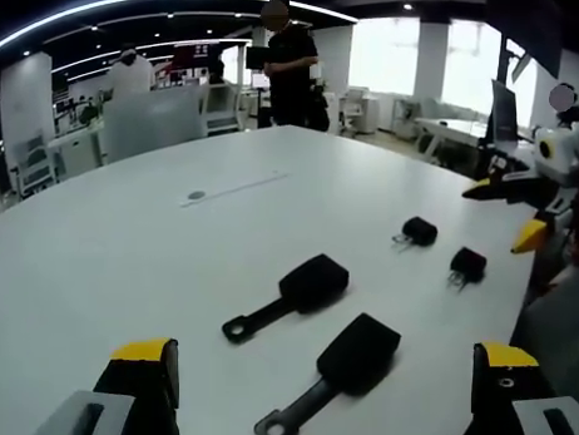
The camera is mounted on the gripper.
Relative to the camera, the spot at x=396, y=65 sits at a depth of 3.8m.
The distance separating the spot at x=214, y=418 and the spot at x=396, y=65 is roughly 5.0m.
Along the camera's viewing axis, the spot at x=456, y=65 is 3.0m out.
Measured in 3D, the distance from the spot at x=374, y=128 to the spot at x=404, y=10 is 2.4m.
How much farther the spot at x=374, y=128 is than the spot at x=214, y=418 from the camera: 4.1m.
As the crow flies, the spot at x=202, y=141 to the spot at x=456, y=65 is 4.0m.
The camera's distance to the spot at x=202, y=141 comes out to 1.0m.
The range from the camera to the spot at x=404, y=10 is 3.3m.
